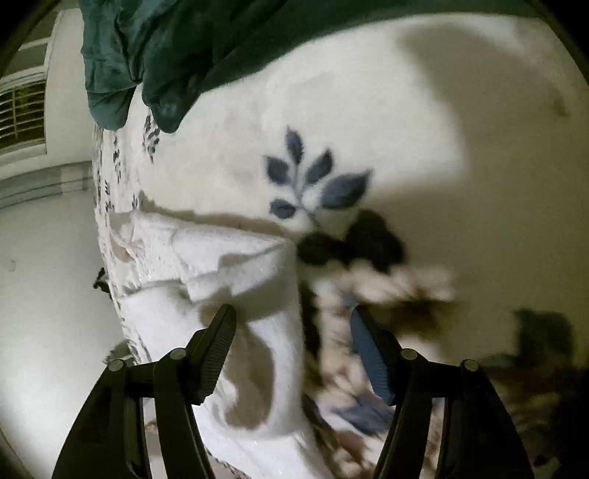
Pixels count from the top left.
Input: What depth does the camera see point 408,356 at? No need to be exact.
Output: It's 7 centimeters away.
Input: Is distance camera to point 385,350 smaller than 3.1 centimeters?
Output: No.
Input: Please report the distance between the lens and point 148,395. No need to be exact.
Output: Approximately 6 centimeters.
